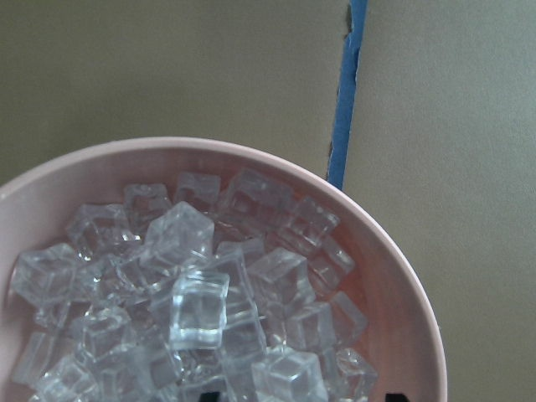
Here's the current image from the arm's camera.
**the ice at (199,291) how wide
(in cm)**
2.2 cm.

**The ice at (199,291) is how far from the round pink bowl at (400,343) (cm)?**
8.9 cm.

